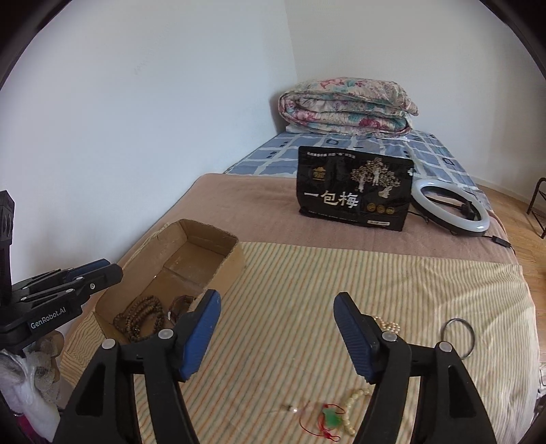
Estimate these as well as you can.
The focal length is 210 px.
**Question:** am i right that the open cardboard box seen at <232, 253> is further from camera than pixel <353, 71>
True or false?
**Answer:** False

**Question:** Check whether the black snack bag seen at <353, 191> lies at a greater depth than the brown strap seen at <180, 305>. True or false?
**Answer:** True

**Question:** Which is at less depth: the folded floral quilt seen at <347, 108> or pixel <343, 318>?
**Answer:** Pixel <343, 318>

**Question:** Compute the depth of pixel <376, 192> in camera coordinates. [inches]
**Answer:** Roughly 15 in

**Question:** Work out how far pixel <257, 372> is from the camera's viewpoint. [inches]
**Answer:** Roughly 9 in

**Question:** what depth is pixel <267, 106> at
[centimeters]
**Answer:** Roughly 98 cm

